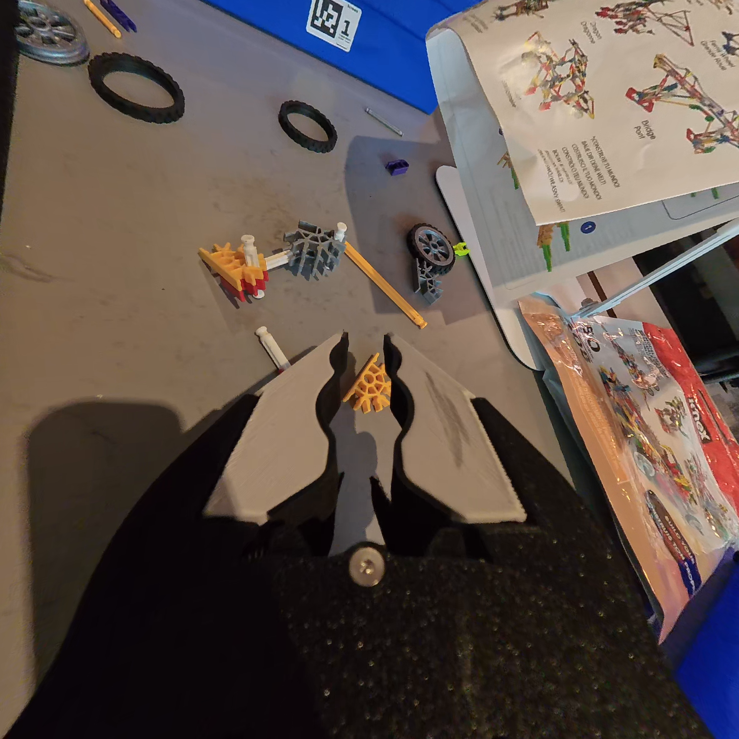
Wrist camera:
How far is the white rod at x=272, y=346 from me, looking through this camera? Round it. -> 16 cm
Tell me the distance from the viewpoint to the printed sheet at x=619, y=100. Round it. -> 13 cm
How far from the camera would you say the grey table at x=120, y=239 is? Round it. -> 15 cm
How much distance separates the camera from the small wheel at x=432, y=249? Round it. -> 25 cm
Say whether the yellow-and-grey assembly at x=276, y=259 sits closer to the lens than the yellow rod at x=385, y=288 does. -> yep
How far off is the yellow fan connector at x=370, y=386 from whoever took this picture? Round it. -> 18 cm
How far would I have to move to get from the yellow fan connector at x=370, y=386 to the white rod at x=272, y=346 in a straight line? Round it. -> 6 cm
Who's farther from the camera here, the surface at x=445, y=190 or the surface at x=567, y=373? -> the surface at x=445, y=190
